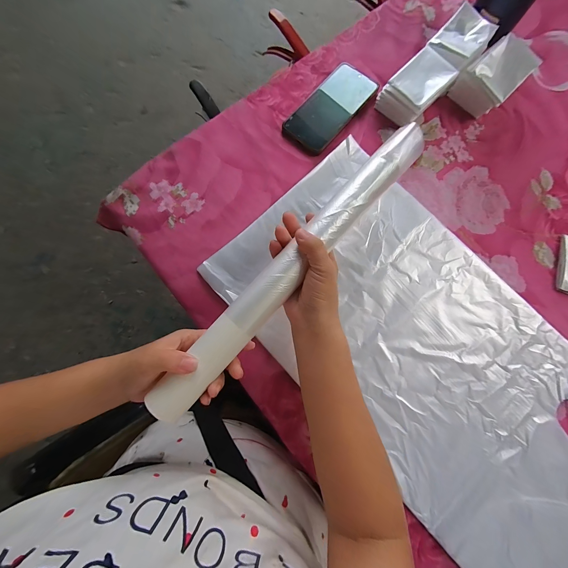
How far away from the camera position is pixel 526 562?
302 millimetres

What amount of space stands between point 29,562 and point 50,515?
35 mm

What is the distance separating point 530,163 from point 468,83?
0.512 feet

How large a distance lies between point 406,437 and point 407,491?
0.195ft

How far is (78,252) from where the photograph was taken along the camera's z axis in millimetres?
996

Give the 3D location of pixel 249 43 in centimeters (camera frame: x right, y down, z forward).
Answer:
(-14.5, -100.5, 106.2)

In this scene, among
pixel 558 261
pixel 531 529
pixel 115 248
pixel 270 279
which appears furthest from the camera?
pixel 115 248

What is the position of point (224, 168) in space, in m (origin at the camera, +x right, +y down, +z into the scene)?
(-0.092, -0.178, 0.389)

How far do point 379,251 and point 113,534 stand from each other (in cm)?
37.9

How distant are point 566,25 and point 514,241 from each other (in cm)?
41.4

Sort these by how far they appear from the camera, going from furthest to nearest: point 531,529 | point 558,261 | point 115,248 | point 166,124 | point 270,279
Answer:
point 166,124 → point 115,248 → point 558,261 → point 531,529 → point 270,279

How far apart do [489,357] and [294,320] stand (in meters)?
0.28

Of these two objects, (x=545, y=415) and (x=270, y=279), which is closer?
(x=270, y=279)

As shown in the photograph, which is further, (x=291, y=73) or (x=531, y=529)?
(x=291, y=73)

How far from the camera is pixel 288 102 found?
41.0 centimetres

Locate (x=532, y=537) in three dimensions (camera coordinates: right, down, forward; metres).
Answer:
(0.298, 0.303, 0.304)

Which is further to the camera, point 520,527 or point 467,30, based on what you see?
point 467,30

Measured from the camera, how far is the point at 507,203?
37.8 centimetres

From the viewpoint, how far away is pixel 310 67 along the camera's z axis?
1.368ft

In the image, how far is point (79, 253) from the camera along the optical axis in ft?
3.28

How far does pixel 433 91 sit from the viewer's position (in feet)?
1.16

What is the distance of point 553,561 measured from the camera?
30.1 cm

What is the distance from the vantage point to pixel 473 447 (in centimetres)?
32.2
